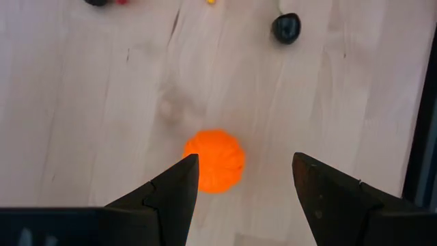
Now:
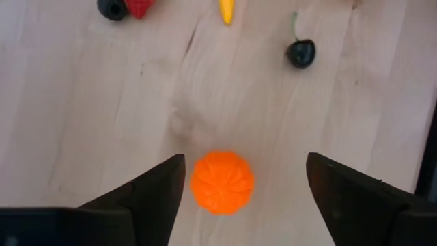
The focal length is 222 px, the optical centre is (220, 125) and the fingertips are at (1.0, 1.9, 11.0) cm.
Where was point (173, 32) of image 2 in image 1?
[157, 15]
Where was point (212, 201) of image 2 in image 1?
[203, 180]
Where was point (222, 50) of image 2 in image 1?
[208, 30]
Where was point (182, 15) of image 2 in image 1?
out of view
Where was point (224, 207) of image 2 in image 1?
[216, 185]
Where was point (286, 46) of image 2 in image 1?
[271, 21]
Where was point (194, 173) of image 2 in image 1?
[185, 153]
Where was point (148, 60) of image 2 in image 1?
[134, 45]
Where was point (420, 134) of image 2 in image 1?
[412, 104]
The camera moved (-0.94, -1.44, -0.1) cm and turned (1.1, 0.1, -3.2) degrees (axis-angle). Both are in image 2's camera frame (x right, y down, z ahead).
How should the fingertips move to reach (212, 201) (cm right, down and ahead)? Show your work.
In image 1: (203, 180)
Lens distortion: small
Corrected for the turn = (203, 180) rotated by (-1.1, -0.1, 3.2) degrees = (199, 183)
Parallax in y = 183 - 201 = -18 px
Pixels from centre = 183 - 125 = 58 px
Depth = (focal length * move down - pixels from centre * move ahead) / parallax = (222 * (-1.44) - 58 * (-0.1)) / (-18) = (-319.68 - (-5.8)) / (-18) = -313.88 / (-18) = 17.4 cm
Right of the camera = (x - centre x) * depth / focal length = (212 - 220) * 17.4 / 222 = -0.6 cm
Down from the camera = (y - centre y) * depth / focal length = (201 - 125) * 17.4 / 222 = 6.0 cm
From the fingertips = (right, down, depth) - fingertips = (-0.6, 6.0, 17.4) - (1.0, 1.9, 11.0) = (-1.6, 4.1, 6.4) cm
Between the fingers? no
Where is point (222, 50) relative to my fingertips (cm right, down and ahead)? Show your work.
In image 1: (208, 30)
Lens distortion: small
Corrected for the turn = (208, 30) rotated by (-1.1, -0.1, 3.2) degrees = (213, 34)
Parallax in y = 34 - 50 = -16 px
Pixels from centre = 34 - 125 = -91 px
Depth = (focal length * move down - pixels from centre * move ahead) / parallax = (222 * (-1.44) - (-91) * (-0.1)) / (-16) = (-319.68 - 9.1) / (-16) = -328.78 / (-16) = 20.5 cm
Right of the camera = (x - centre x) * depth / focal length = (222 - 220) * 20.5 / 222 = 0.2 cm
Down from the camera = (y - centre y) * depth / focal length = (50 - 125) * 20.5 / 222 = -6.9 cm
From the fingertips = (right, down, depth) - fingertips = (0.2, -6.9, 20.5) - (1.0, 1.9, 11.0) = (-0.8, -8.8, 9.5) cm
Between the fingers? no
